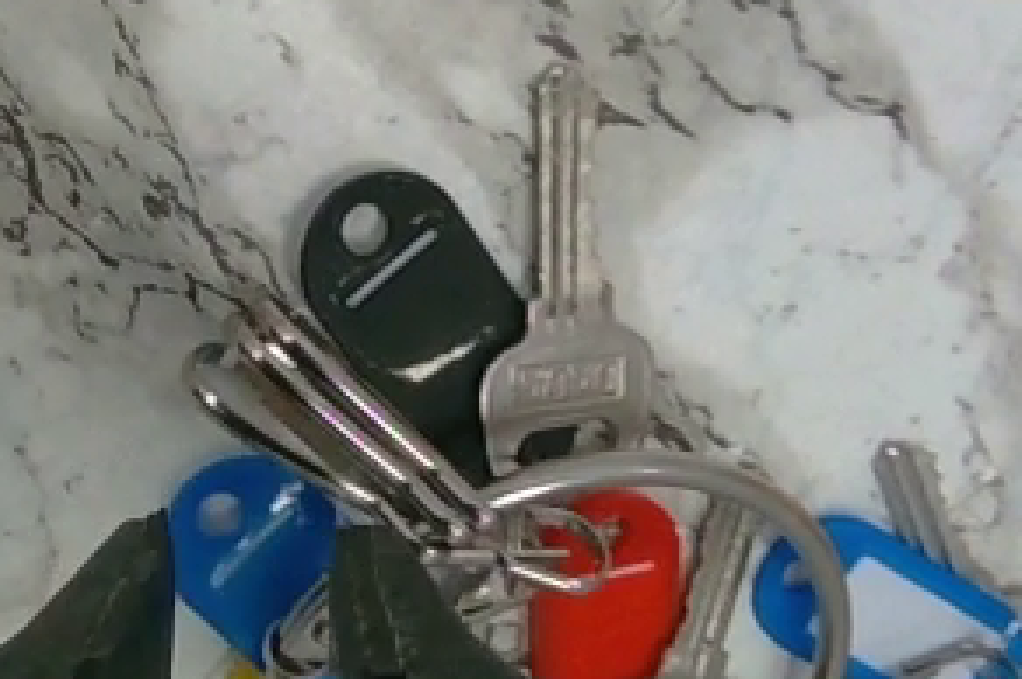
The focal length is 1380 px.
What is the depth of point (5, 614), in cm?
17.7
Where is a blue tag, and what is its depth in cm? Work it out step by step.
Location: (250, 523)
Endpoints: (199, 611), (290, 474)
Size in the image = √((290 − 199)² + (611 − 474)²) = 164 px
Physical size ≈ 2.1 cm
Distance from the camera = focal length × physical size ÷ size in the image = 1380 × 2.1 ÷ 164 = 17.7 cm
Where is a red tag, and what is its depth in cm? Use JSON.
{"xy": [593, 645], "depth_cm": 18.6}
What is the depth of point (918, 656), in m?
0.206
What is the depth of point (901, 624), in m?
0.202
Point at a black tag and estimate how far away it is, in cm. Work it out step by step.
Location: (404, 288)
Endpoints: (358, 370), (498, 272)
Size in the image = √((498 − 358)² + (370 − 272)²) = 171 px
Physical size ≈ 2.1 cm
Distance from the camera = focal length × physical size ÷ size in the image = 1380 × 2.1 ÷ 171 = 16.9 cm
